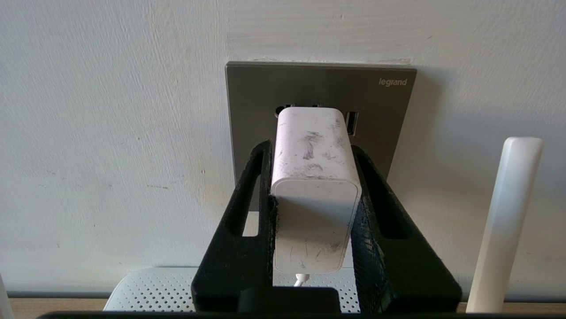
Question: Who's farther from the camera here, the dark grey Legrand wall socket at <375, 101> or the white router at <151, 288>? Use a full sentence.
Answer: Of the dark grey Legrand wall socket at <375, 101> and the white router at <151, 288>, the camera is farther from the white router.

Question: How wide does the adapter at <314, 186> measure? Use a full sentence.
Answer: To grasp the adapter at <314, 186>, the gripper must open about 3.0 centimetres.

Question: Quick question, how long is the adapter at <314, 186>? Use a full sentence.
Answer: The actual length of the adapter at <314, 186> is close to 7.0 centimetres.

